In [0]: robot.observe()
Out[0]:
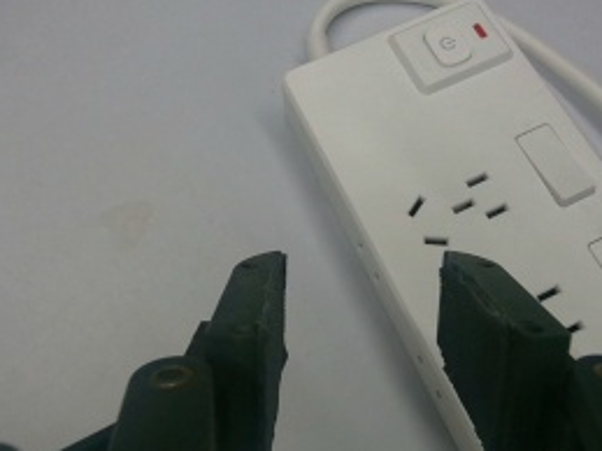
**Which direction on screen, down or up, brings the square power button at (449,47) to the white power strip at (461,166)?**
Down.

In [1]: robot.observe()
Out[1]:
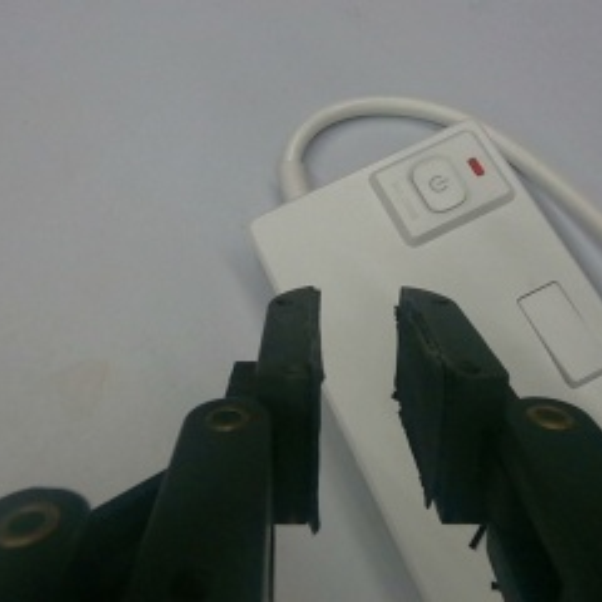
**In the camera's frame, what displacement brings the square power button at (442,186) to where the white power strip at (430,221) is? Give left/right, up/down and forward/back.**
Left by 0.5 cm / down by 1.2 cm / back by 0.3 cm.

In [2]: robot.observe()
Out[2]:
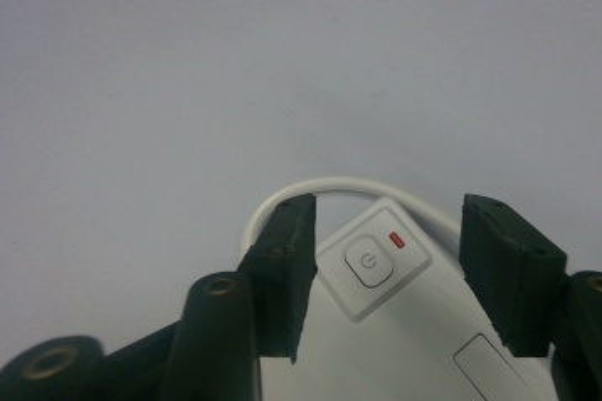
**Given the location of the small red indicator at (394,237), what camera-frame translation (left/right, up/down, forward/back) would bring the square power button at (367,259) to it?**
Right by 1.0 cm / up by 0.8 cm / forward by 0.3 cm.

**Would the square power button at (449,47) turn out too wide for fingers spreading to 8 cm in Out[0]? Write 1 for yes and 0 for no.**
0

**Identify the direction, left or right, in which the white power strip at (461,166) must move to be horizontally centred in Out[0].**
Left.

